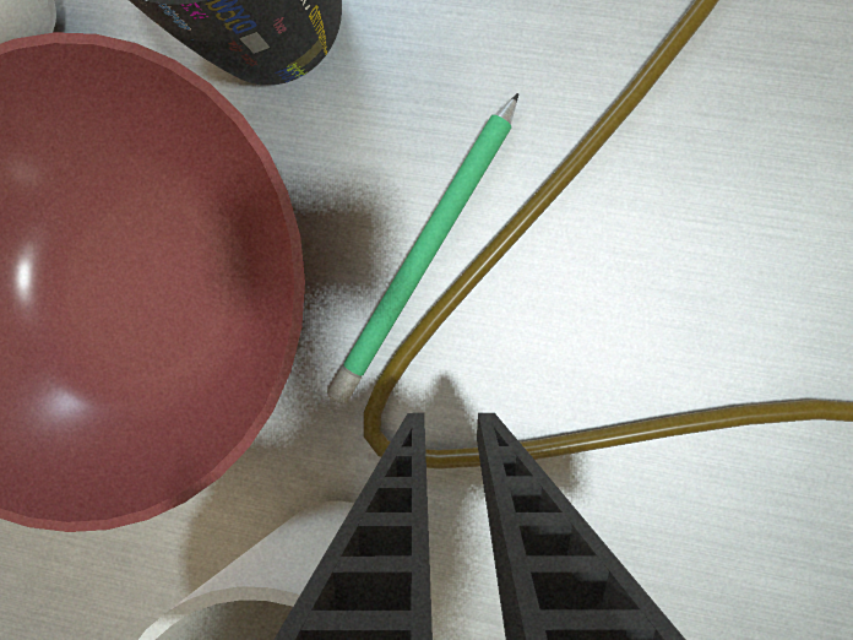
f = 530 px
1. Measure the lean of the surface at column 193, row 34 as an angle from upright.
2 degrees.
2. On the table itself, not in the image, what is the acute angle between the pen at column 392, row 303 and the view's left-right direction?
59 degrees.
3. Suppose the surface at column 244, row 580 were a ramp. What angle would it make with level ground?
82 degrees.
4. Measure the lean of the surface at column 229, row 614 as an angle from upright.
8 degrees.
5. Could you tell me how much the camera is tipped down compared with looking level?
85 degrees.
